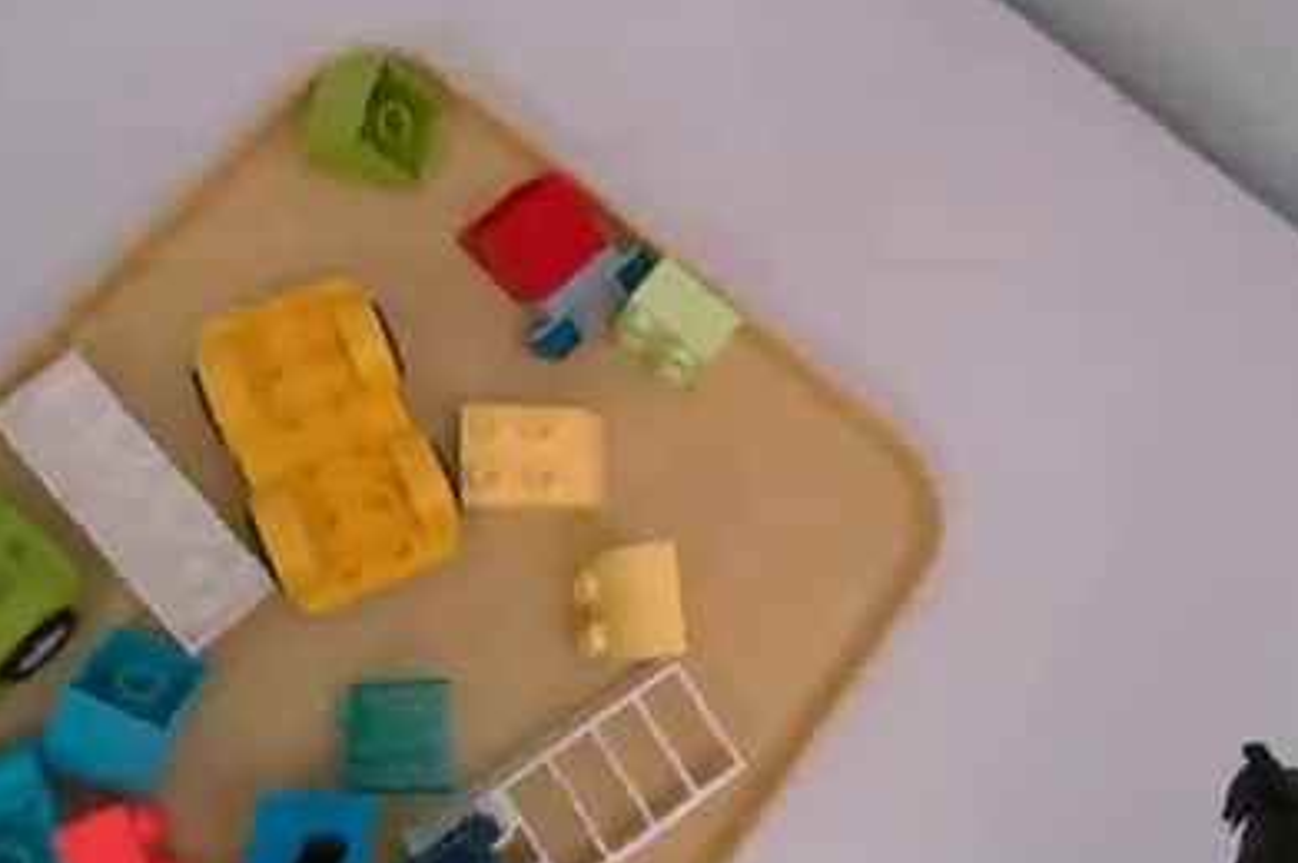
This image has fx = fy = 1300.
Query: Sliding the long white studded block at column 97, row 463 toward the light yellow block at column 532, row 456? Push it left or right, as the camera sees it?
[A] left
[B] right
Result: B
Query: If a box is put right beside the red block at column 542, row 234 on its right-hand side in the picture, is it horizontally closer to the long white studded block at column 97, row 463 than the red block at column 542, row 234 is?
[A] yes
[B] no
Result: B
